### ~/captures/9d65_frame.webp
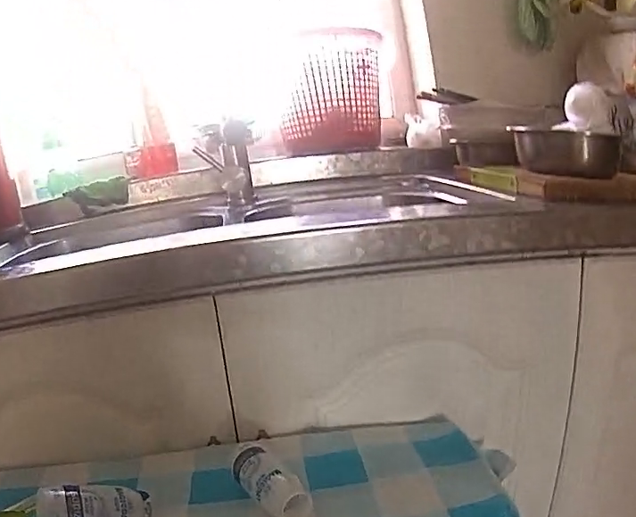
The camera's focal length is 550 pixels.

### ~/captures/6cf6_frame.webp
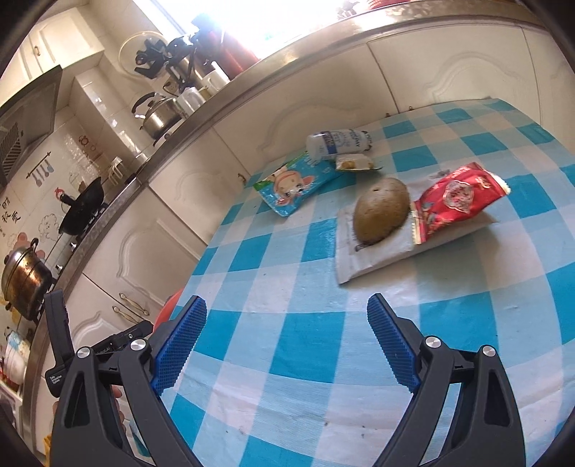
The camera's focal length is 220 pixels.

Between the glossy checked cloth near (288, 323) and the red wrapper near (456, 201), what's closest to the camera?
That's the red wrapper.
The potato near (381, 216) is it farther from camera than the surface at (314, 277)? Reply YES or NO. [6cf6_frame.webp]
NO.
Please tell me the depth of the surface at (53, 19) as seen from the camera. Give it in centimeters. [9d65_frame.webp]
Depth: 101.4 centimeters.
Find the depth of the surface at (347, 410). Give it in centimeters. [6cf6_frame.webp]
Approximately 10.4 centimeters.
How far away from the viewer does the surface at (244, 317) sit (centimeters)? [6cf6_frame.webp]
I'd say 21.1 centimeters.
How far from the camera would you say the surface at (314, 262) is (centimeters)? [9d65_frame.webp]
I'd say 50.5 centimeters.
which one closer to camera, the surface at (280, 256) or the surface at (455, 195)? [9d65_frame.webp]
The surface at (280, 256).
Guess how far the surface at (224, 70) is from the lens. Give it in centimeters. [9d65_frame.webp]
96.8 centimeters.
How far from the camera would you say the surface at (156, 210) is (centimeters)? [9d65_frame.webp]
Estimated at 94.0 centimeters.
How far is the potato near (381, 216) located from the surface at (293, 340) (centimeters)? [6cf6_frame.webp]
Somewhere around 12.2 centimeters.
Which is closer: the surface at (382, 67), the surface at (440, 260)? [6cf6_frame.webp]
Closer: the surface at (440, 260)
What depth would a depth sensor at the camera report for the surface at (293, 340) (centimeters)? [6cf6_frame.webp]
About 16.4 centimeters from the camera.
